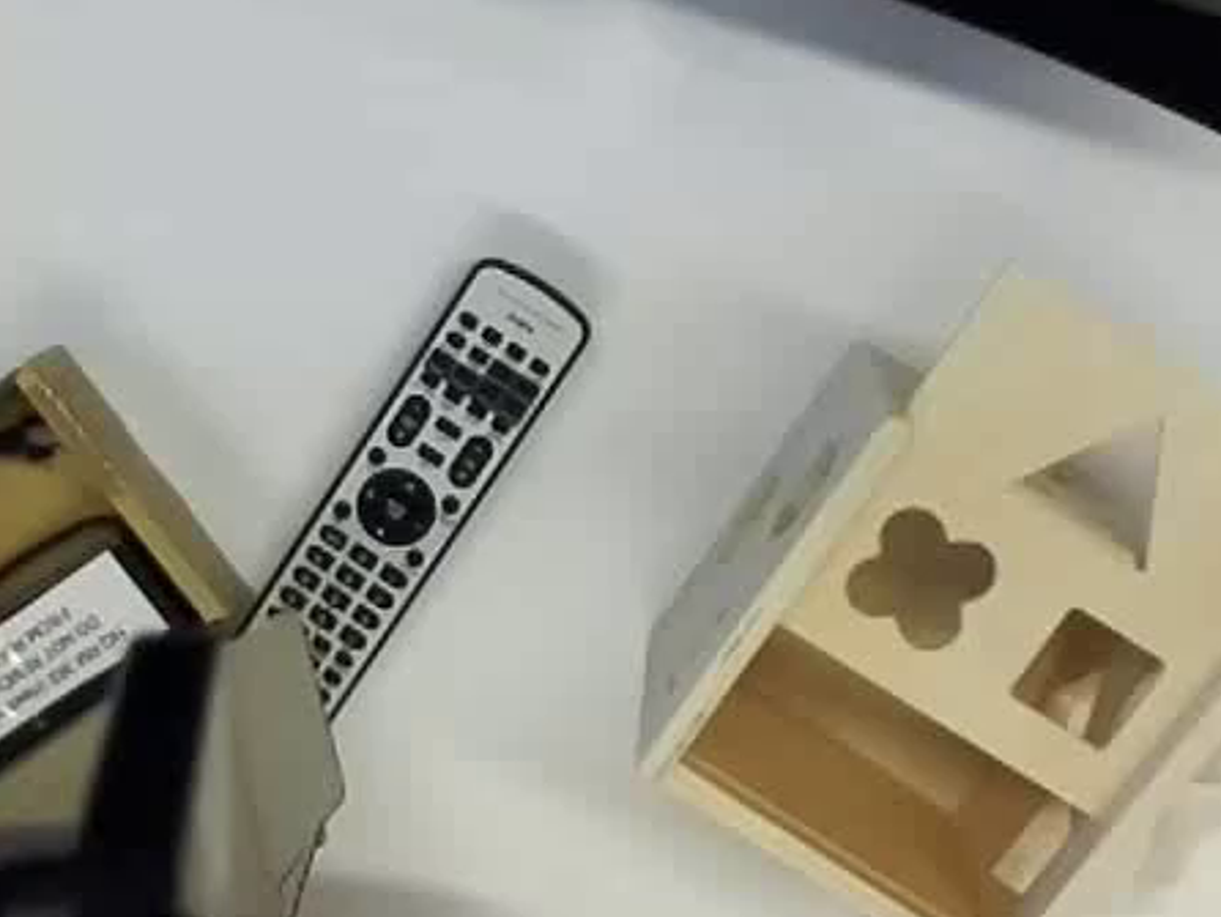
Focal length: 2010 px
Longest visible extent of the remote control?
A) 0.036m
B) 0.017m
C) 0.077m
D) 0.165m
D)
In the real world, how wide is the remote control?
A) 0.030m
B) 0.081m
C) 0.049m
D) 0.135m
C)
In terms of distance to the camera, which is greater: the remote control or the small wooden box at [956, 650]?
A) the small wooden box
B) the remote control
B)
